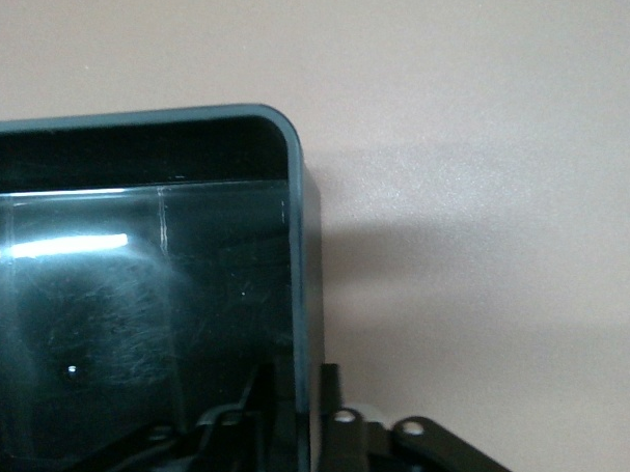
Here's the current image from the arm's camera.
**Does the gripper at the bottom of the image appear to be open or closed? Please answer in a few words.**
Open, astride the rim

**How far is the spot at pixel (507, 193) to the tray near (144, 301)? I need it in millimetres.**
192

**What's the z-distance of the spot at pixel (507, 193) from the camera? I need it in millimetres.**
197

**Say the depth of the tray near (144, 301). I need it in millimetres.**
209

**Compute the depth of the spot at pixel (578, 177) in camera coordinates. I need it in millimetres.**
191

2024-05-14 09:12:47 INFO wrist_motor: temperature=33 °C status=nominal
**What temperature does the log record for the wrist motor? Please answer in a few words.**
33 °C

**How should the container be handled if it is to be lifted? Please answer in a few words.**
Grip the rim; keep level

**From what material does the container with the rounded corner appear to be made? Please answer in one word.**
Plastic

